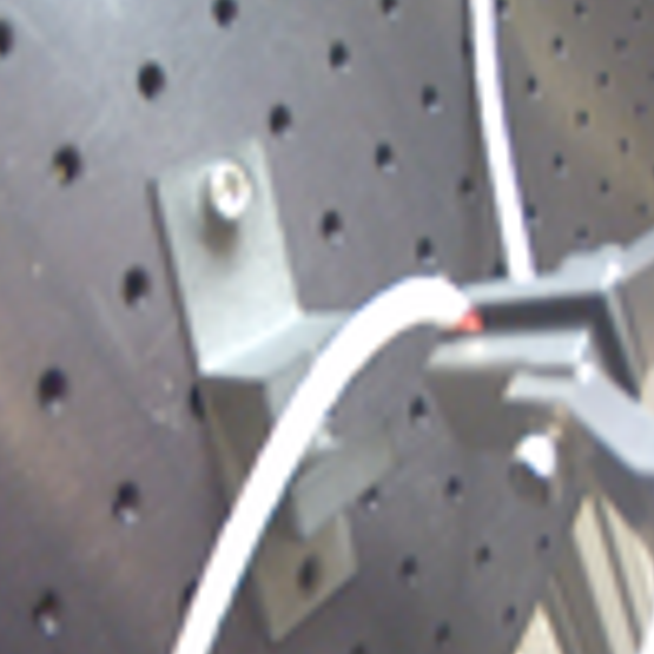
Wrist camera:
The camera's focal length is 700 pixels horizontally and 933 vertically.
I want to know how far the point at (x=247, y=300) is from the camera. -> approximately 15.9 centimeters
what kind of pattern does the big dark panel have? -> it's covered in a regular grid of small round holes.
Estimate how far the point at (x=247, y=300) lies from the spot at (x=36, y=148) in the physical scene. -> approximately 5.4 centimeters
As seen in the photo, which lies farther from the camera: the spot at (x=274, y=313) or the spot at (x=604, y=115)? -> the spot at (x=604, y=115)
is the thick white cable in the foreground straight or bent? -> bent in an arch
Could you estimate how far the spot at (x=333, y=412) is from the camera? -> approximately 17.9 centimeters
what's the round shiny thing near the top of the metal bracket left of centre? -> it's a screw or bolt head.
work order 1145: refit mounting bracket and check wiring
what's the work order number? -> the work order number is 1145.
